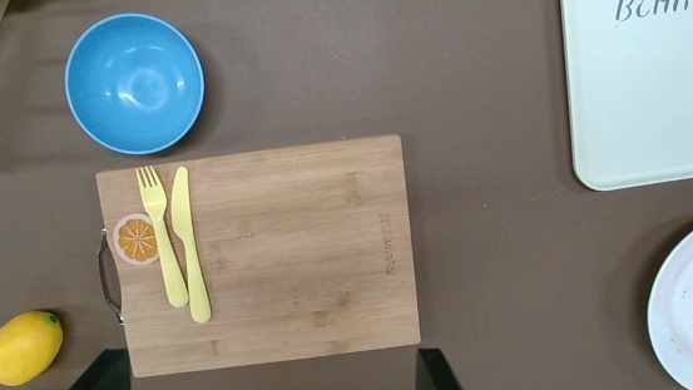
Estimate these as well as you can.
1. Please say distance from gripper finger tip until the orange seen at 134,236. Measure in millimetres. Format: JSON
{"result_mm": 400}
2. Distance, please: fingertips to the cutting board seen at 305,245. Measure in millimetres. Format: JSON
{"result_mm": 366}
